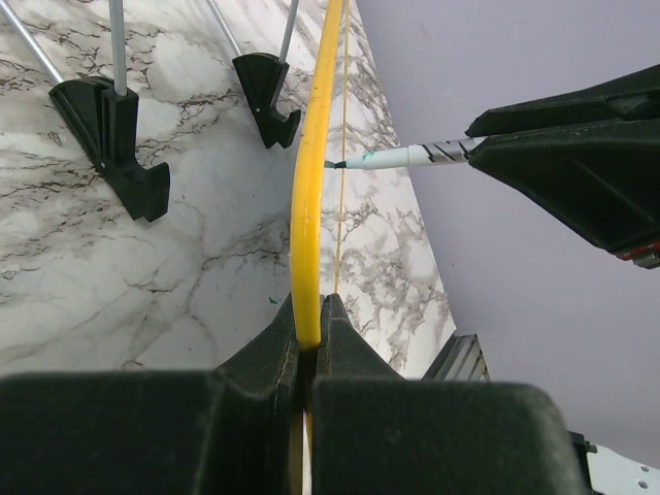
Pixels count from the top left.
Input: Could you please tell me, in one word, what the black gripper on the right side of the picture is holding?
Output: Marker
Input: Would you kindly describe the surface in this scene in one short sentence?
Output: It is a white surface with a grey and brown marble pattern.
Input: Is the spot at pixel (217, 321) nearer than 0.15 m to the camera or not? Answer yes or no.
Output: No.
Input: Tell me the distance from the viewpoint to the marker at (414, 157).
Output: 0.179 m.
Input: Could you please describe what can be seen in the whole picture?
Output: A dark gripper at the bottom of the view is around a long yellow strip that runs up the middle of the picture. On the right, another black gripper holds a white marker with its tip pointing towards the strip. Two black hooked pieces with metal rods are at the upper left, over a marble-patterned surface beside a plain pale grey area.
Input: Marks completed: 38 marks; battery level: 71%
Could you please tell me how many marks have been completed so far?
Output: 38 marks
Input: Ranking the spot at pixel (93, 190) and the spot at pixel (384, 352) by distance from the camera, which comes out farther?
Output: The spot at pixel (384, 352).
